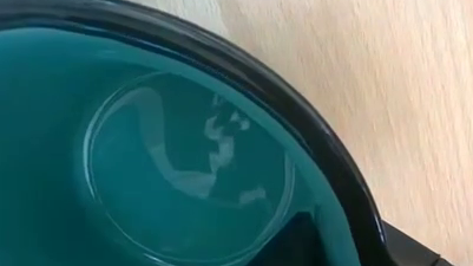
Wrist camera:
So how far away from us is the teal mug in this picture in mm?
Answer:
About 146 millimeters.
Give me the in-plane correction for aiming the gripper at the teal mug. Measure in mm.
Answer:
Left by 75 millimeters, then up by 6 millimeters.
